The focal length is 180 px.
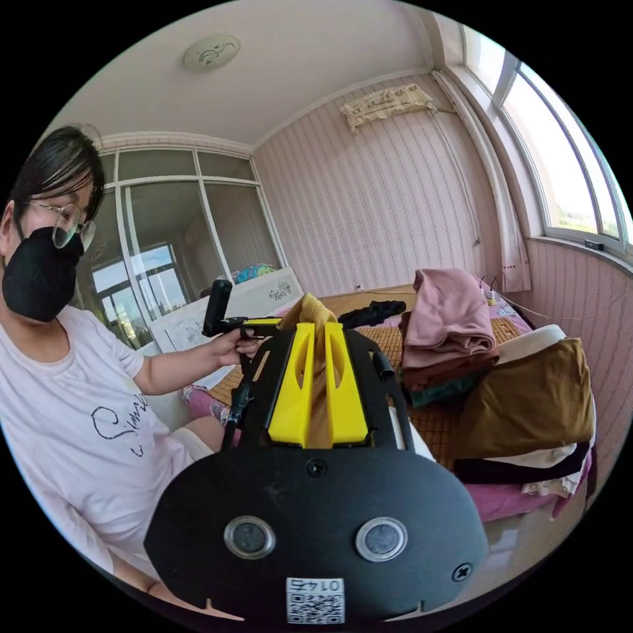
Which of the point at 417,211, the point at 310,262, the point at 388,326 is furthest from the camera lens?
the point at 310,262

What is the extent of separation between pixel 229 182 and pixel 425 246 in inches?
101.42

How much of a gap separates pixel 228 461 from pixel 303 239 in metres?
2.555

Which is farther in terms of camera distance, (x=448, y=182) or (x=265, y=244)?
(x=265, y=244)

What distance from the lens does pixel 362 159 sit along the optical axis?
5.101 feet

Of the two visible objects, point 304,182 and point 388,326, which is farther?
point 304,182

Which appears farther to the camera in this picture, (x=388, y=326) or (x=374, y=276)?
(x=374, y=276)

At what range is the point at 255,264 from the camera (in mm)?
2467

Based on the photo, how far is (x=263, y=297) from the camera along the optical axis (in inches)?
81.53

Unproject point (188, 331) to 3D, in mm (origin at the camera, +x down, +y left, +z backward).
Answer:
(84, 1085, -1359)

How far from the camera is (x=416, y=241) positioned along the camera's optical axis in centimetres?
175.9

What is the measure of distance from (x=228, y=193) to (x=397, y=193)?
2122 mm

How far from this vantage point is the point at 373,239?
1951 millimetres

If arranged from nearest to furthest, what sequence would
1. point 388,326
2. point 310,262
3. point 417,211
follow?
1. point 388,326
2. point 417,211
3. point 310,262

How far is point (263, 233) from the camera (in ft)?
7.886

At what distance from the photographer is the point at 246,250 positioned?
2.378 metres

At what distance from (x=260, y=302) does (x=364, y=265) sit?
1314 millimetres

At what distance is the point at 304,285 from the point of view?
2626 millimetres

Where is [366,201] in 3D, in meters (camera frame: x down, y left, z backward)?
(-1.364, -0.579, -1.782)

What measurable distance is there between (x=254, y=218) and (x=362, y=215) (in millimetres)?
1498

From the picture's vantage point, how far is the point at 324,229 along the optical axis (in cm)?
214.5

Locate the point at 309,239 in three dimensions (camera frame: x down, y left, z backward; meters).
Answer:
(-1.093, 0.082, -2.285)

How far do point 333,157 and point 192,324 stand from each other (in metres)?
2.353
